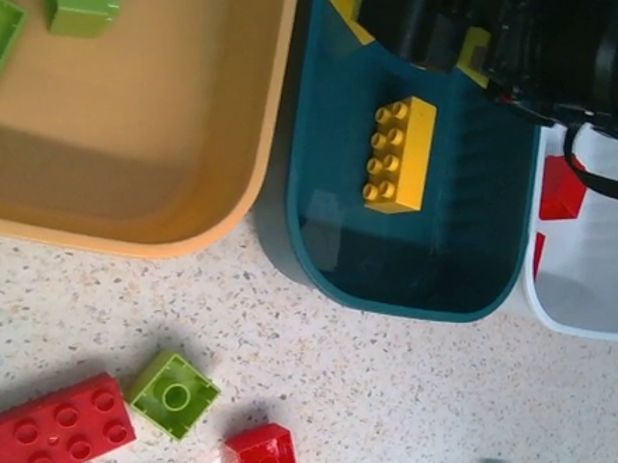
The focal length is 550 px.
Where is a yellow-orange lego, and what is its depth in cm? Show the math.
Location: (405, 122)
Edge pixels: (372, 150), (429, 159)
Apparent span = √((429 − 372)² + (159 − 150)²) = 58 px
True span ≈ 3.6 cm
Depth = focal length × true span ÷ apparent span = 550 × 3.6 ÷ 58 = 34.1 cm
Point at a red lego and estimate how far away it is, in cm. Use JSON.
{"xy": [24, 445], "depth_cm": 22.6}
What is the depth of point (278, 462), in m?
0.295
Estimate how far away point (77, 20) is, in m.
0.224
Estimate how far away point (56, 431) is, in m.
0.235
